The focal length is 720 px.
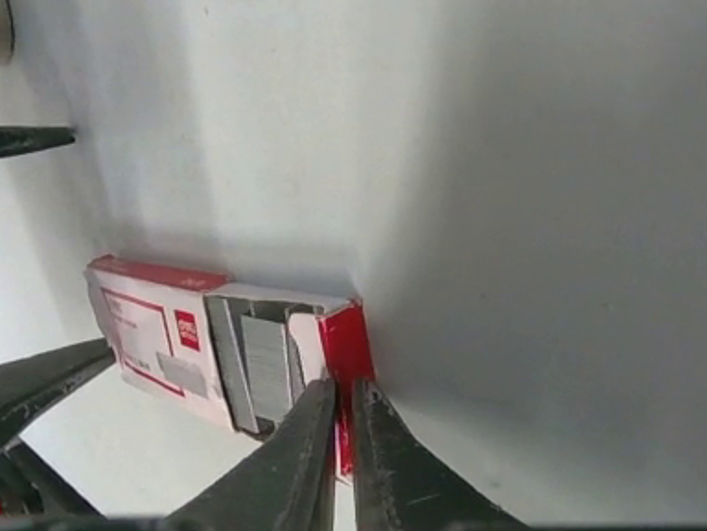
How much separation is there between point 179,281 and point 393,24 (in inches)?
3.61

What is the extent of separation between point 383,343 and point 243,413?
0.048m

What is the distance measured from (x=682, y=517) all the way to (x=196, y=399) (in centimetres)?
12.0

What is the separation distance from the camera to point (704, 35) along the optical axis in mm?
82

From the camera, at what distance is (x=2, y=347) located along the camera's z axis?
0.368m

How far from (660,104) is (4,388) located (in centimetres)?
18.5

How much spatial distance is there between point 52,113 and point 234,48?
0.342 ft

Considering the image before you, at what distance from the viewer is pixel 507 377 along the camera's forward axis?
119 millimetres

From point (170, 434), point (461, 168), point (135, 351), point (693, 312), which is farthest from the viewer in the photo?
point (170, 434)

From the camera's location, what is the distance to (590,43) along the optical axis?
0.303 ft

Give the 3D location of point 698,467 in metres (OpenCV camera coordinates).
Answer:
(0.048, 0.028, 0.098)

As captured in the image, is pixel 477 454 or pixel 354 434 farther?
pixel 477 454

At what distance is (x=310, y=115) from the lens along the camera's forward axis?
0.136 metres

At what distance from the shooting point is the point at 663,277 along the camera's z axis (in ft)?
0.309

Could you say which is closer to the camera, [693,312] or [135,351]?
[693,312]

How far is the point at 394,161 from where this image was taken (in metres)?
0.123

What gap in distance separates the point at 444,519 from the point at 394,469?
0.018 meters

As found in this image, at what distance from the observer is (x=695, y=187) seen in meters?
0.088

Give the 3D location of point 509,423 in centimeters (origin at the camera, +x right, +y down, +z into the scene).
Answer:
(2.7, 2.7, 12.2)

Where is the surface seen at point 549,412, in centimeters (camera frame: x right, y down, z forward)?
(3.2, 2.4, 11.5)

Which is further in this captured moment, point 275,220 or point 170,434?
point 170,434

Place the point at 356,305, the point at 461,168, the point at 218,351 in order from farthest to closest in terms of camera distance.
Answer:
1. the point at 218,351
2. the point at 356,305
3. the point at 461,168

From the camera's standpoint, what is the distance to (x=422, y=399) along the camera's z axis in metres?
0.135
